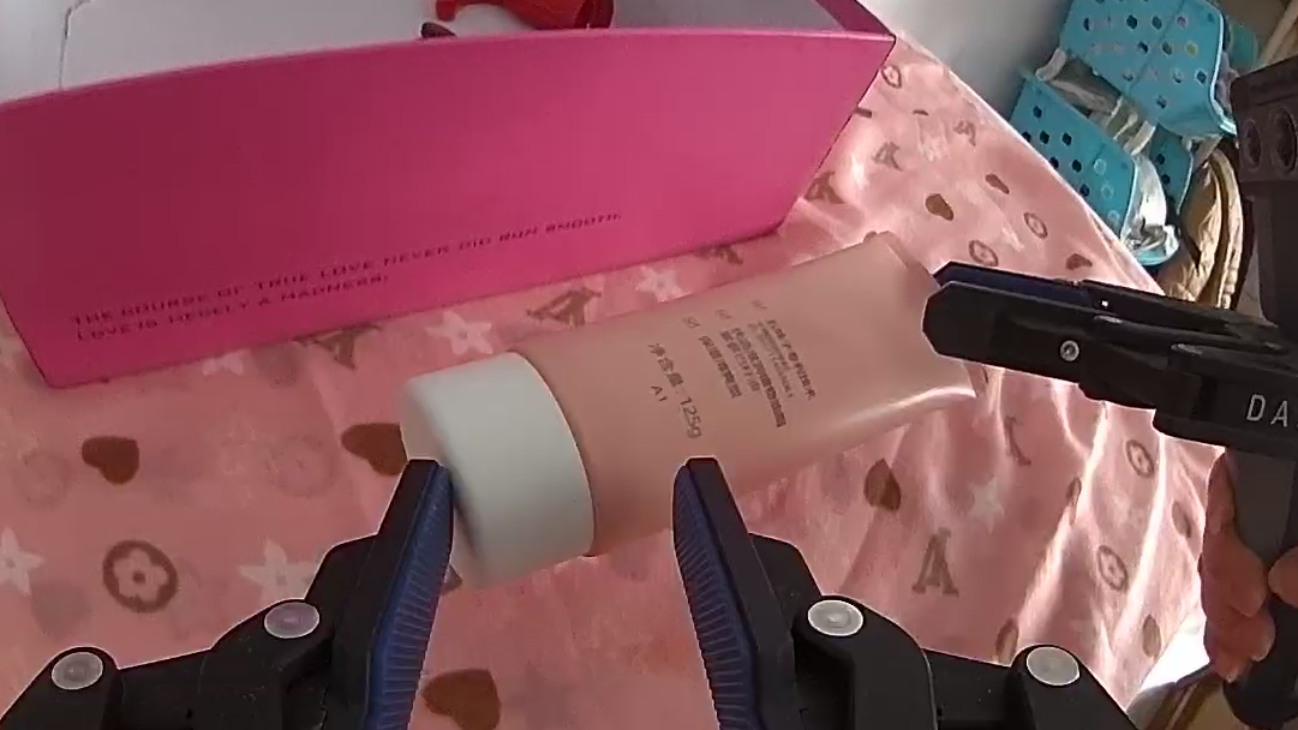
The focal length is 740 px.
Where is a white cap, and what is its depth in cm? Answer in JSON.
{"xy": [492, 423], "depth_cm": 12.5}
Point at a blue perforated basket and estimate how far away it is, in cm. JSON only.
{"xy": [1140, 28], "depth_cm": 62.6}
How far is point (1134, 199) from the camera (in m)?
0.702
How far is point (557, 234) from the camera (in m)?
0.243
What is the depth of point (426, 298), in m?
0.239
